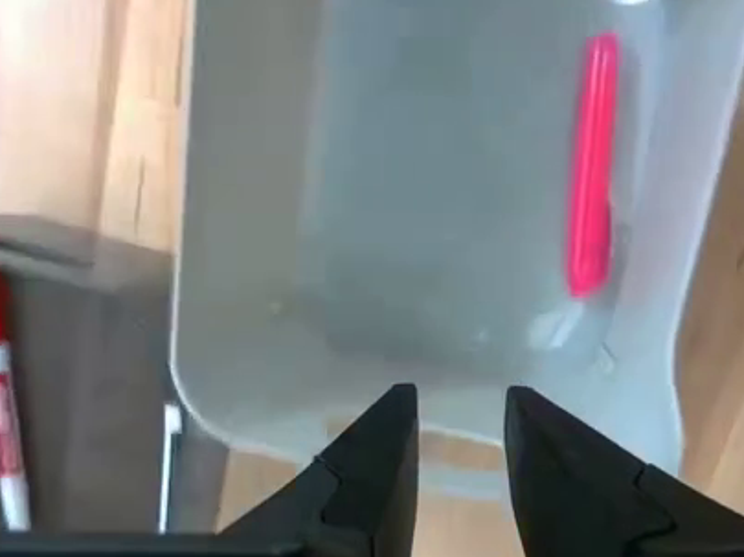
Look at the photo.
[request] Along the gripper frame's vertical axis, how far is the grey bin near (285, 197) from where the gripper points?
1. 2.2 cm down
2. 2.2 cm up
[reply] 2.
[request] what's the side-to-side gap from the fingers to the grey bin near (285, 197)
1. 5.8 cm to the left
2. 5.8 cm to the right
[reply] 1.
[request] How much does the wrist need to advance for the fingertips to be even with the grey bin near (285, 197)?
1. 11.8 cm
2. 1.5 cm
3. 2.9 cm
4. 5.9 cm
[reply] 1.
